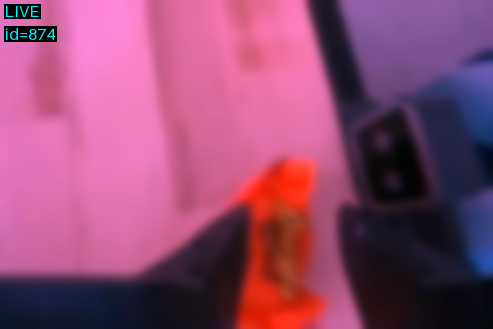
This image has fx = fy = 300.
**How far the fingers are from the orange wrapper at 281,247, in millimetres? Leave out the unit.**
26

